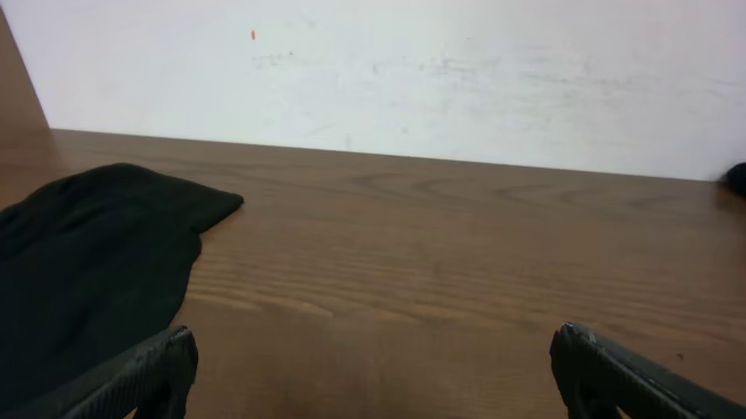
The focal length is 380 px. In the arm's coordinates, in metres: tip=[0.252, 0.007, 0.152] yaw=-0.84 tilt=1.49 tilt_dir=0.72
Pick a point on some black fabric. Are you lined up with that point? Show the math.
Black fabric: at (99, 239)
Where the gripper would land, going straight down: below the image
Offset right in the image ≈ -0.259 m
Offset up in the image ≈ 0.240 m
Image right, in the arm's axes = (cos(yaw), sin(yaw)) = (cos(-0.84), sin(-0.84)) = (0.667, -0.745)
Image up, in the arm's axes = (-sin(yaw), cos(yaw)) = (0.745, 0.667)
Move = offset right × image right + offset up × image up = -0.259 × (0.667, -0.745) + 0.240 × (0.745, 0.667) = (0.006, 0.353) m
New position = tip + move = (0.252, 0.007) + (0.006, 0.353) = (0.258, 0.360) m
Length of the move = √(0.006² + 0.353²) = 0.353 m
Lined up (within 0.02 m)? 0.353 ≥ 0.02, so no
